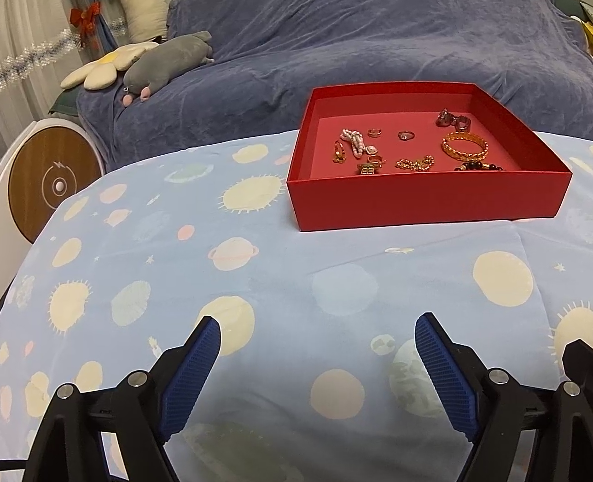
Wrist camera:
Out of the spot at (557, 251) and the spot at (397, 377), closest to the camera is the spot at (397, 377).
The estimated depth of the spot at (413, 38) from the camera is 30.9 in.
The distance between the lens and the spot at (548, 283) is 5.8 in.
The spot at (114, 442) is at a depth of 5.1 in.
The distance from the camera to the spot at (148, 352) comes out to 7.1 in.
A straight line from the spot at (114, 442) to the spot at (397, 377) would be 7.7 in long.
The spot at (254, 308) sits 7.5 in from the camera.
